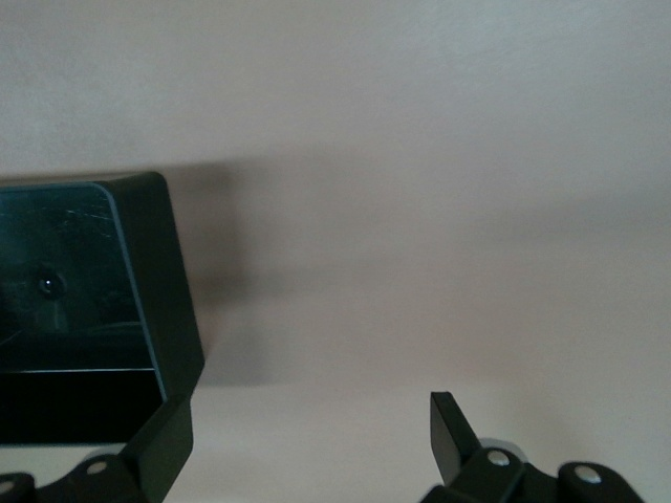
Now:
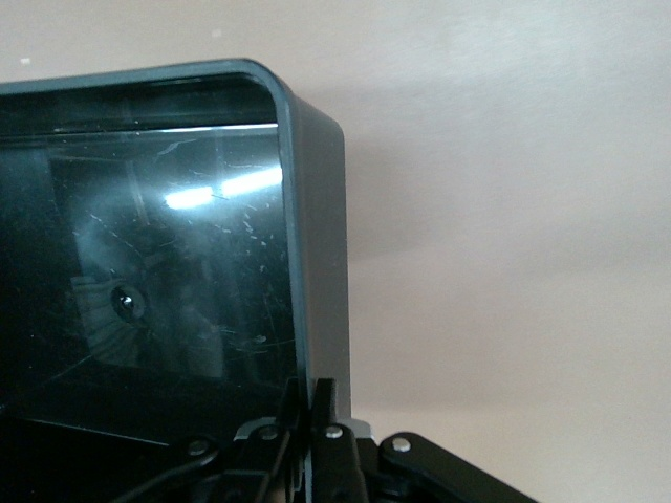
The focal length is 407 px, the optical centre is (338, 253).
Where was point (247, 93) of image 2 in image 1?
moved
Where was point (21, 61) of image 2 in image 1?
out of view
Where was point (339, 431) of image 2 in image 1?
on the gripper
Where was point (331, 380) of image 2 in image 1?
on the gripper
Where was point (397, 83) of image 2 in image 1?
out of view
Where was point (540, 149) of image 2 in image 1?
[587, 29]
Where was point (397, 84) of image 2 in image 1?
out of view
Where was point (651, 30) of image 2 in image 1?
out of view
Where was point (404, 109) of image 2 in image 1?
out of view
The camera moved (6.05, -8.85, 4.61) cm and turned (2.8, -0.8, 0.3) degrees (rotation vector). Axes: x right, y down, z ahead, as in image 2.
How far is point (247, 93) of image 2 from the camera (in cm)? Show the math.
Same point in image 1: it moved, so can't triangulate
Depth ≈ 13.2 cm
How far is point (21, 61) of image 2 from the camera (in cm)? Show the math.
Same point in image 1: out of view, so can't triangulate
Depth ≈ 27.1 cm
